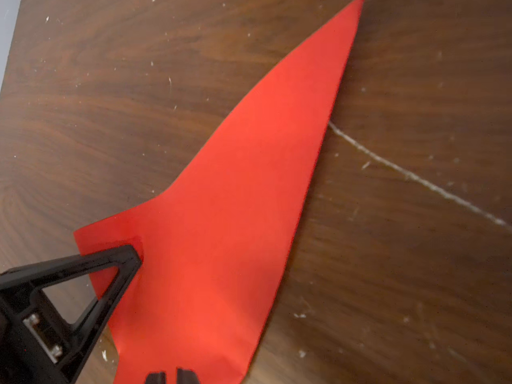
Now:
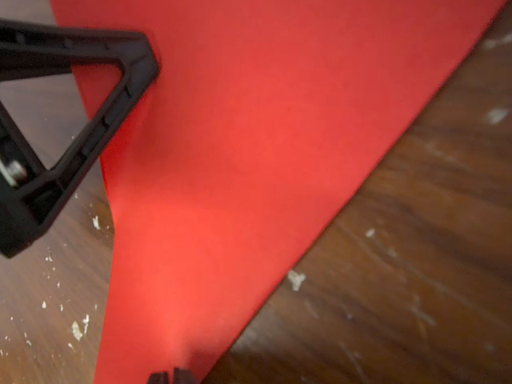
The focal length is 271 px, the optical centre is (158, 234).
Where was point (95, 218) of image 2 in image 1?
[104, 352]
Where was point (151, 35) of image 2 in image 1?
[137, 240]
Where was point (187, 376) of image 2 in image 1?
on the gripper
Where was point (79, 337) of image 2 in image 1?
out of view
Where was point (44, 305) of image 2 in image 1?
out of view
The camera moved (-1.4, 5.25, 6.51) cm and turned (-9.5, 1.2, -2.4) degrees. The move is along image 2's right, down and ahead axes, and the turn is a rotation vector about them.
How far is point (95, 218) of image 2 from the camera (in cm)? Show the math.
Same point in image 1: (104, 352)
Lens distortion: small, but non-square pixels can throw off triangulation
Estimated depth ≈ 14.2 cm
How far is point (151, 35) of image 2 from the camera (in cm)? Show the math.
Same point in image 1: (137, 240)
Lens distortion: small, but non-square pixels can throw off triangulation
Estimated depth ≈ 11.7 cm
